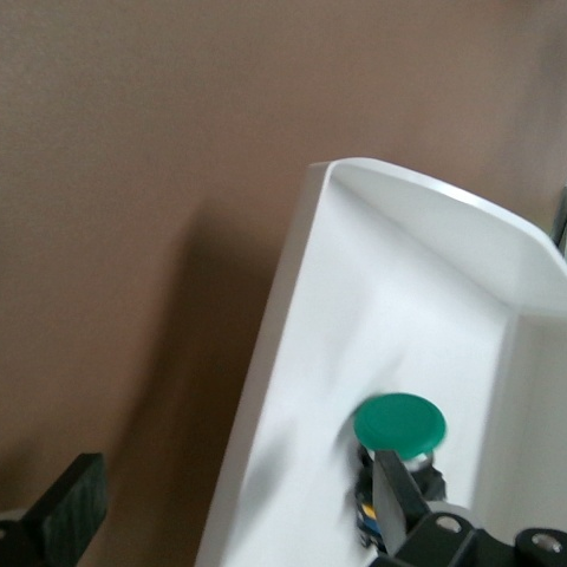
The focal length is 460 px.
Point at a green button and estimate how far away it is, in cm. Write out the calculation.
Position in the image: (404, 424)
Opposite edges: (356, 412), (443, 437)
Size in the image = √((443 − 356)² + (437 − 412)²) = 91 px
Real size ≈ 3.9 cm
Depth = focal length × real size ÷ size in the image = 460 × 3.9 ÷ 91 = 19.7 cm
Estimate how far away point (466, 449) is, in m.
0.29
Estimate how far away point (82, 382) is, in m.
0.19
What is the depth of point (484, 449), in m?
0.31
